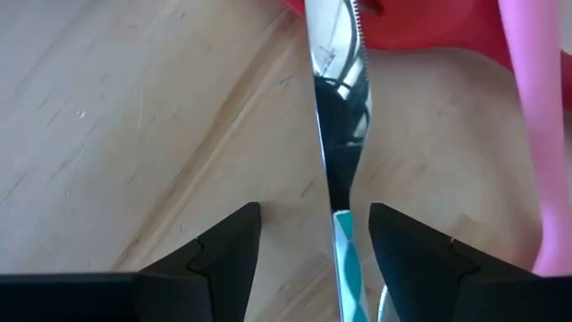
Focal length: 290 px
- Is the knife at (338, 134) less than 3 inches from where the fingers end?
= yes
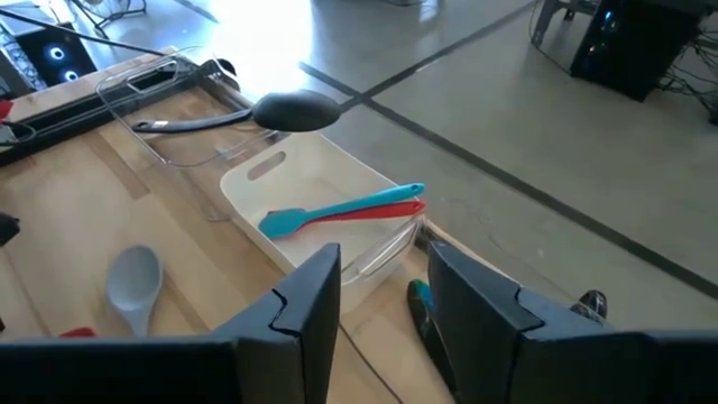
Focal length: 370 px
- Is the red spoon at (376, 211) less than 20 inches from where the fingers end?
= yes
